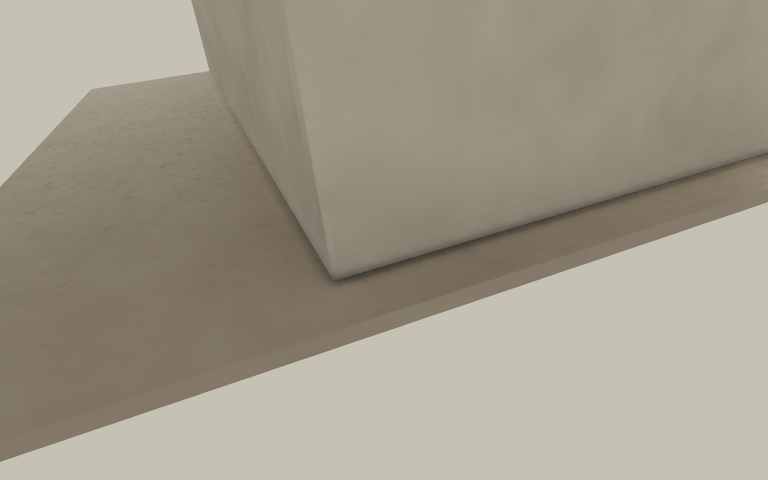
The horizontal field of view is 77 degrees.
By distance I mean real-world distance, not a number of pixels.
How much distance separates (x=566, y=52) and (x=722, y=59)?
617 millimetres

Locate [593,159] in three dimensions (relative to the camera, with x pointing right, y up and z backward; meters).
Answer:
(0.642, 0.247, -1.473)

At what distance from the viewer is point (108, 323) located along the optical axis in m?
1.241

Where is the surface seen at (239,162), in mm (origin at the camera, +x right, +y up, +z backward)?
(-702, 376, -2337)

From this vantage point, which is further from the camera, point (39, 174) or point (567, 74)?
point (39, 174)

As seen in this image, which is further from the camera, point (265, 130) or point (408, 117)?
point (265, 130)

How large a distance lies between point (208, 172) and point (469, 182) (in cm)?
140.6

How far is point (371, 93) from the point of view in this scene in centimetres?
112.8

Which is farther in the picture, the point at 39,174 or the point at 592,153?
the point at 39,174

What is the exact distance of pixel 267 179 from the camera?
2.083 metres

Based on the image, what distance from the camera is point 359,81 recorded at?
1.105 m

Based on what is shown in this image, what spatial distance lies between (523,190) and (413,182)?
367 millimetres

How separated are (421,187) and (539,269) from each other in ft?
1.268

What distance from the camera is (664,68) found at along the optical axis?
4.693 feet

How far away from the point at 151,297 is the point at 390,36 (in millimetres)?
936

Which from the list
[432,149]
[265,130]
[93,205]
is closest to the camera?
[432,149]

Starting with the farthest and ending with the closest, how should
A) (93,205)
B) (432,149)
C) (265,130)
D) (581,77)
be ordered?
(93,205) → (265,130) → (581,77) → (432,149)

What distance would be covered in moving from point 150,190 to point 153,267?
761 millimetres

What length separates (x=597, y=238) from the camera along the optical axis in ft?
4.502

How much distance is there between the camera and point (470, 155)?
1.301 meters

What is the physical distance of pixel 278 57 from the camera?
3.927 feet

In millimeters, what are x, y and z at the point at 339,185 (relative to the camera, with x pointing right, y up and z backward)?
(-110, 135, -1193)

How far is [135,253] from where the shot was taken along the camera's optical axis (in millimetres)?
1580
